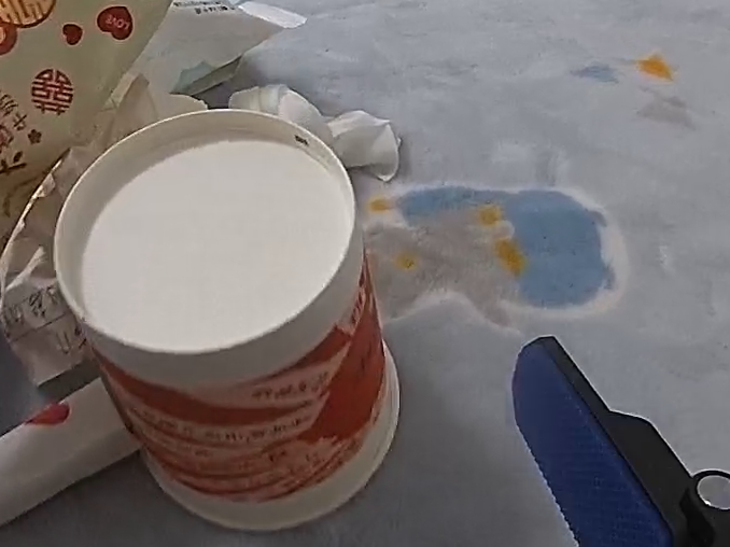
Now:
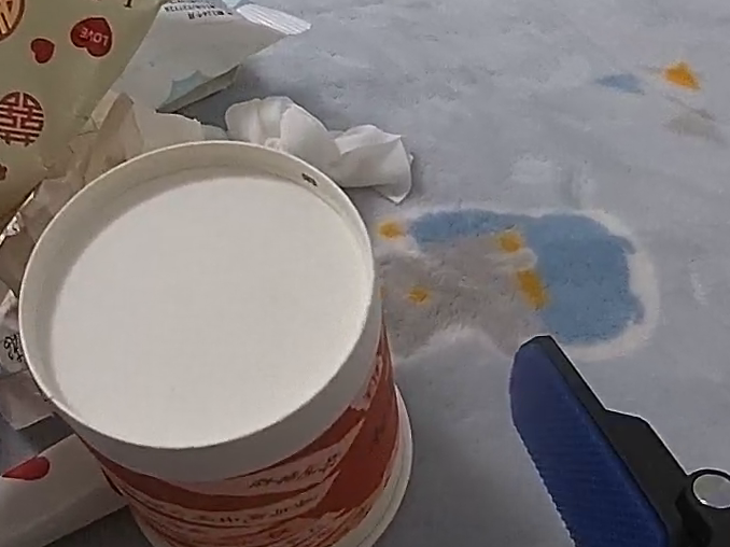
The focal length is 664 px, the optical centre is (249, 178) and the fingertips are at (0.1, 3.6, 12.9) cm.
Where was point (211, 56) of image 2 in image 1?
[216, 48]
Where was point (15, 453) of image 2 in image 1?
[36, 405]
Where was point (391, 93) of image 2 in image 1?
[380, 84]
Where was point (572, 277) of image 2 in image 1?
[547, 247]
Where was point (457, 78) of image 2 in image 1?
[441, 70]
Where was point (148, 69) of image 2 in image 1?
[160, 58]
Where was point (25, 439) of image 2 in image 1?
[43, 396]
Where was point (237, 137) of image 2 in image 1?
[240, 110]
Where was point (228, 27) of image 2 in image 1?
[231, 21]
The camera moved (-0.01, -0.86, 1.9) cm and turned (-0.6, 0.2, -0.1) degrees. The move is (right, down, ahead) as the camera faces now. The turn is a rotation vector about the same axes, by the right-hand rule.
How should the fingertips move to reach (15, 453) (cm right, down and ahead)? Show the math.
Match in image 1: (36, 405)
Lens distortion: too large to triangulate
Estimated depth ≈ 15.4 cm
Right of the camera ≈ -6.1 cm
Down from the camera ≈ 7.1 cm
Offset = (right, down, depth) − fingertips = (-6.1, 7.1, 15.4) − (0.1, 3.6, 12.9) = (-6.2, 3.5, 2.5) cm
Between the fingers? no
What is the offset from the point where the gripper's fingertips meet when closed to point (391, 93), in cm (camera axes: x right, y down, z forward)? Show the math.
Match in image 1: (380, 84)
Lens distortion: small
With the camera's turn undone = (380, 84) rotated by (0.6, -0.2, 0.1) degrees = (378, 77)
Parallax in y = 77 − 93 = -16 px
Pixels from centre = 77 − 178 = -101 px
Depth = (focal length × move down − pixels from centre × move ahead) / parallax = (664 × (-0.86) − (-101) × 1.9) / (-16) = (-571.04 − (-191.9)) / (-16) = -379.14 / (-16) = 23.7 cm
Right of the camera = (x − centre x) × depth / focal length = (391 − 249) × 23.7 / 664 = 5.1 cm
Down from the camera = (y − centre y) × depth / focal length = (93 − 178) × 23.7 / 664 = -3.0 cm
Offset = (right, down, depth) − fingertips = (5.1, -3.0, 23.7) − (0.1, 3.6, 12.9) = (5.0, -6.6, 10.8) cm
Between the fingers? no
